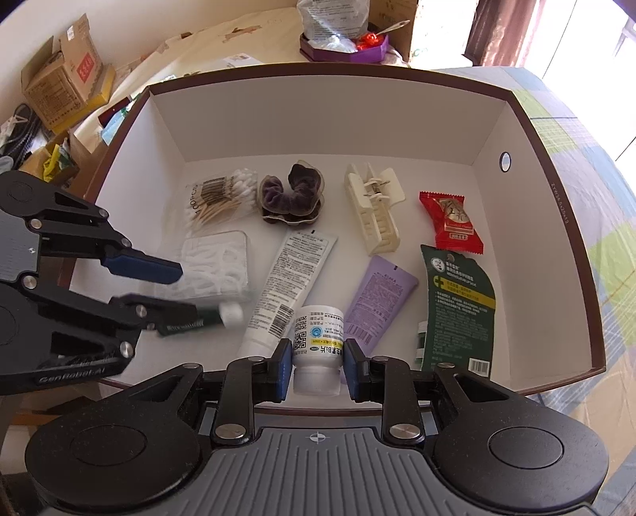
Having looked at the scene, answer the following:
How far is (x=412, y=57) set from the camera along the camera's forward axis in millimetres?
875

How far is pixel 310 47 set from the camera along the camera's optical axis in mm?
801

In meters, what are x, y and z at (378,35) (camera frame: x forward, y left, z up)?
(0.781, -0.217, 0.850)

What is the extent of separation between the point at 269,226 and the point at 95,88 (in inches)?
51.38

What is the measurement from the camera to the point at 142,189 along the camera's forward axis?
23.1 cm

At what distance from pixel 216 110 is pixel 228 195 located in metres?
0.088

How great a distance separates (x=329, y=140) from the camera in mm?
285

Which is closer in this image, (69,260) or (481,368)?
(69,260)

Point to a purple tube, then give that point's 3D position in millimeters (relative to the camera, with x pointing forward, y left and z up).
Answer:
(378, 298), at (236, -49, -19)

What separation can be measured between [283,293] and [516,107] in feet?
0.885

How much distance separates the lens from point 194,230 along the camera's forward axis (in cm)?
27.1

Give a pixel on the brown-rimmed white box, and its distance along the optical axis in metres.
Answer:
(513,198), 0.222 metres

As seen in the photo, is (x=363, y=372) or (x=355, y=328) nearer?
(x=363, y=372)

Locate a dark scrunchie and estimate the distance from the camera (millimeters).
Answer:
(292, 195), 251 millimeters

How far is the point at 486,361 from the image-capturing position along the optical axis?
0.220 metres

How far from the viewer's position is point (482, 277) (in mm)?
245

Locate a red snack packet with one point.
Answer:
(451, 220)

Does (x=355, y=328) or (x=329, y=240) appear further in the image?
(x=329, y=240)

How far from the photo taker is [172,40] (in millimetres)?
1005

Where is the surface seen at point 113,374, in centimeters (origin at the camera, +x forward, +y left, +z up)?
(10.2, 9.0, -4.4)

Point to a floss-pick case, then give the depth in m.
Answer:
[216,263], 0.238 m

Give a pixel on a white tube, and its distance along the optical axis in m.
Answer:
[292,278], 0.244 m

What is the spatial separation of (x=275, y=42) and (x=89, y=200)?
1.151 metres
